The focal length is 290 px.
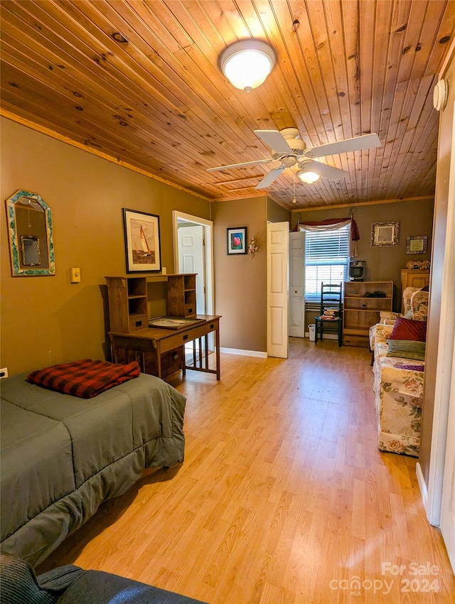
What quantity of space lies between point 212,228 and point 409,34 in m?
3.36

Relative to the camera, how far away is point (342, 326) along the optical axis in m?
5.17

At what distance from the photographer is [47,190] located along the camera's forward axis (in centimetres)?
219

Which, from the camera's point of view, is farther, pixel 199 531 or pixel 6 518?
pixel 199 531

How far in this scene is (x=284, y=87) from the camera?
175 cm

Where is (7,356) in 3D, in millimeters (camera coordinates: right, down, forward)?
(-1514, 374, 1965)

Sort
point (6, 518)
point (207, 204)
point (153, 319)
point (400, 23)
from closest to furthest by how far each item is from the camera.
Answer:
point (6, 518) < point (400, 23) < point (153, 319) < point (207, 204)

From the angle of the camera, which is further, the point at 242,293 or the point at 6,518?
the point at 242,293

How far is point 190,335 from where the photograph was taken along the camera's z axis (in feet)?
9.87

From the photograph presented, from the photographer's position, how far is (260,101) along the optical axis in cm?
189

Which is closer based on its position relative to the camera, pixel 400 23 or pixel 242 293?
pixel 400 23

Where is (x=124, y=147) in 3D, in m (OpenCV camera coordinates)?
(-0.93, -1.39, 2.56)

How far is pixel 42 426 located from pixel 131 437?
1.63 ft

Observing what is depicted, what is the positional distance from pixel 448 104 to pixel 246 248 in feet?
9.93

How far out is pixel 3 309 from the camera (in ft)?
6.35

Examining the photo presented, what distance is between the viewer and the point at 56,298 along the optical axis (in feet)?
7.47

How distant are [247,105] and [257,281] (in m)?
2.65

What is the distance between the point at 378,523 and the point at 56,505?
1620mm

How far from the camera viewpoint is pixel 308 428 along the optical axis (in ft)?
8.15

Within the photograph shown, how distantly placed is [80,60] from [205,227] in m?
3.03

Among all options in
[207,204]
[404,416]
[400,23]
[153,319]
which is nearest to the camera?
[400,23]

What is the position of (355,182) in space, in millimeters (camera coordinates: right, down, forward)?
(1736, -1620, 3861)

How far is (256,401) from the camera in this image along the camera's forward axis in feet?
9.84
